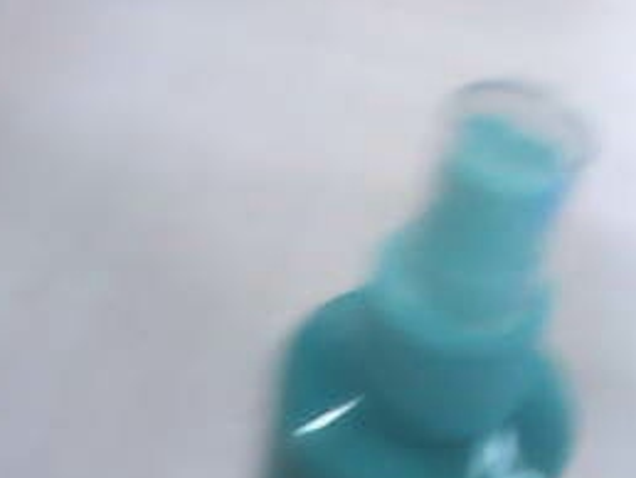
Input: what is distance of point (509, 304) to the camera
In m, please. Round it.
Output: around 0.14 m
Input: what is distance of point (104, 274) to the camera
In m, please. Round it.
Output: around 0.27 m
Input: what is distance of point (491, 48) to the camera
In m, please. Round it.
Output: around 0.38 m
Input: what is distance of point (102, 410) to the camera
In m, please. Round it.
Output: around 0.24 m
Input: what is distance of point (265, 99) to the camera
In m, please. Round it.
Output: around 0.33 m
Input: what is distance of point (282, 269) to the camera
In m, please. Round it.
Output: around 0.28 m
